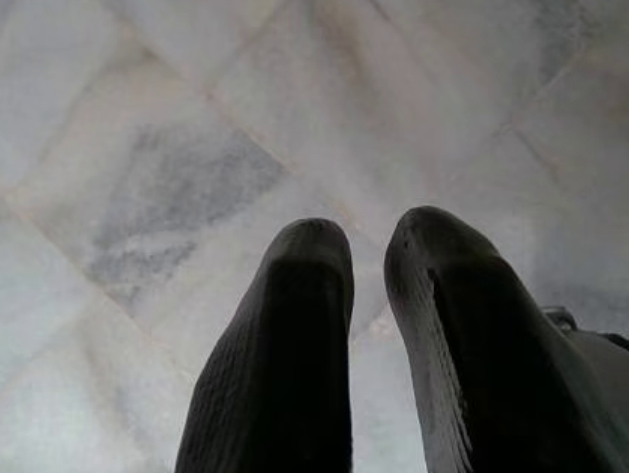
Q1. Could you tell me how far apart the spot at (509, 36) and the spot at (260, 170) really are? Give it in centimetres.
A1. 31.6 centimetres

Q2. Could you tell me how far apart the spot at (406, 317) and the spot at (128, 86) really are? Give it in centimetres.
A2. 71.7 centimetres

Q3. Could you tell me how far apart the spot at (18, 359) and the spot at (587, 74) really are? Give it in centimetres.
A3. 74.2 centimetres

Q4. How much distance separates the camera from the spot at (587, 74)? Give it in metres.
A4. 0.643 metres

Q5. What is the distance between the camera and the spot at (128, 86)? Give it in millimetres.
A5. 732 millimetres

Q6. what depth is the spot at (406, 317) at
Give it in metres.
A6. 0.084 metres

